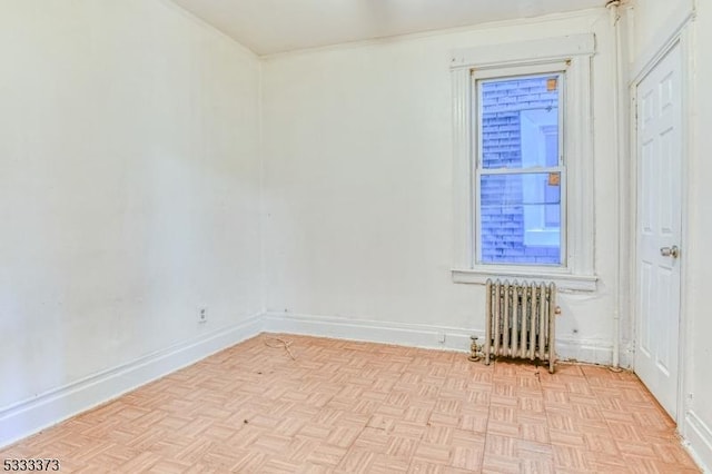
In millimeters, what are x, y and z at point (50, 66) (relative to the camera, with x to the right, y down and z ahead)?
(-1654, -925, 2375)

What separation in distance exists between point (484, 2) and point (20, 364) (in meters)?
3.63

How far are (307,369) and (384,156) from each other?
73.7 inches

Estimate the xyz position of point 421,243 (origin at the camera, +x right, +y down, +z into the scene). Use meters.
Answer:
(0.55, 0.05, 3.72)

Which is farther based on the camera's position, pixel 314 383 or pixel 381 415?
pixel 314 383

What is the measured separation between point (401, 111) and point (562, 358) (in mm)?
2353

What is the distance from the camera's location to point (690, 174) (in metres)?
2.12

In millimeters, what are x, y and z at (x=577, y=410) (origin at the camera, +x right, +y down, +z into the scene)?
(1283, 1000, 2535)

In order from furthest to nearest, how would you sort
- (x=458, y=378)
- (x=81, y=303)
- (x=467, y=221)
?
(x=467, y=221) > (x=458, y=378) > (x=81, y=303)

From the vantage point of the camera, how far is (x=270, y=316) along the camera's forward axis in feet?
13.9

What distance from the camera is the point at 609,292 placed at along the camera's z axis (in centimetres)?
324

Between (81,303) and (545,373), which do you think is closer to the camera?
(81,303)

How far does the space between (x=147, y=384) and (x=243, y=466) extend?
1.29 meters

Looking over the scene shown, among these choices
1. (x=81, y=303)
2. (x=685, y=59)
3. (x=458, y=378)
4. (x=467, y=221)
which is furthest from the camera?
(x=467, y=221)

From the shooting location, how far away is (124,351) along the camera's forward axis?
2.80 m

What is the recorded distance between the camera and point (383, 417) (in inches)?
96.3

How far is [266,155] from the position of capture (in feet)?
13.8

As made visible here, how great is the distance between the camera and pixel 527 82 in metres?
3.48

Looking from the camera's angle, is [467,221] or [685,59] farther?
[467,221]

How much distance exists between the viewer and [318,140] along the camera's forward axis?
4020 millimetres

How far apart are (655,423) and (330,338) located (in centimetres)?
246

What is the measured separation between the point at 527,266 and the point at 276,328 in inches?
92.1

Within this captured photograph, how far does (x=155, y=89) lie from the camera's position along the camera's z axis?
9.93ft
